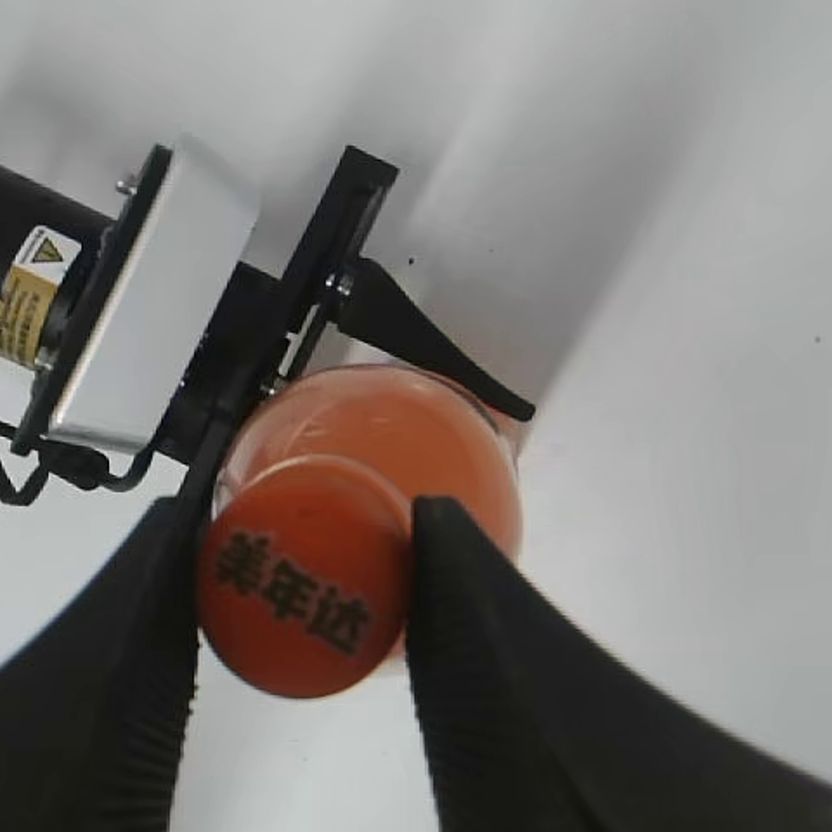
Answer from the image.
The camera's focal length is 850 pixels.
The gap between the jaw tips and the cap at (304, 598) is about 12 mm.
